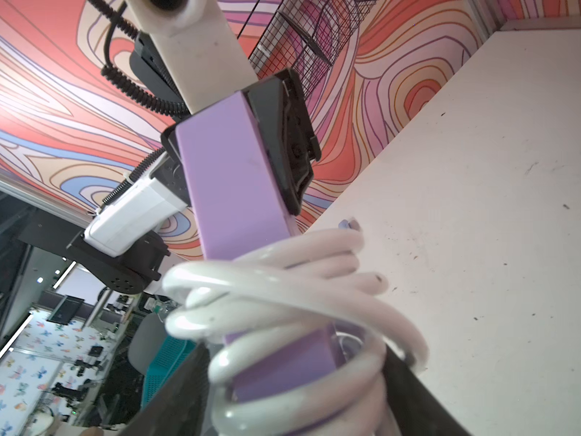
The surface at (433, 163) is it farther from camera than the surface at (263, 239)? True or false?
true
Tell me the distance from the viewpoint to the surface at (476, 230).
37.8 centimetres
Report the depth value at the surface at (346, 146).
69.9 centimetres
